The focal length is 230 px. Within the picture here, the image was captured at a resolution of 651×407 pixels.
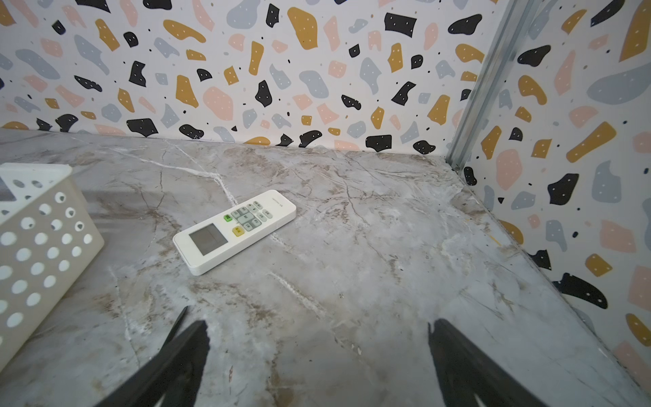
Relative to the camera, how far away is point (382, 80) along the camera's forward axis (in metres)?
0.424

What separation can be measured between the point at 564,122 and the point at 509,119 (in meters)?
0.086

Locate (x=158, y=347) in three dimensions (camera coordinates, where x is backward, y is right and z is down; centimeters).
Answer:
(-17.6, -12.4, 10.6)

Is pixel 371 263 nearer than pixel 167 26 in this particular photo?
Yes

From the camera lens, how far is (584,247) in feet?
0.898

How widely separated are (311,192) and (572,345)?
302mm

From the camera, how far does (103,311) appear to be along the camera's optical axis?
193 mm

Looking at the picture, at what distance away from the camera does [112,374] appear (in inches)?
6.38

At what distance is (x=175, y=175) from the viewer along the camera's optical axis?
0.353 meters

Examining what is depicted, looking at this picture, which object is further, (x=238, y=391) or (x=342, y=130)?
(x=342, y=130)

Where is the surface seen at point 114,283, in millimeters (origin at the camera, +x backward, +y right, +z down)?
(-213, -192, 72)

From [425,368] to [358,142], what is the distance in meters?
0.393

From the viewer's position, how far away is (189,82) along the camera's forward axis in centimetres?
42.9

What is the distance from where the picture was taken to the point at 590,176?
0.273m

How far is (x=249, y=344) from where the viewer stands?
0.182 m

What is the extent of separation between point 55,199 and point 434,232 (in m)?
0.380

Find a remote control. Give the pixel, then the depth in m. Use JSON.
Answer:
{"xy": [234, 232], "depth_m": 0.246}

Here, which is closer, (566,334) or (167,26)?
(566,334)
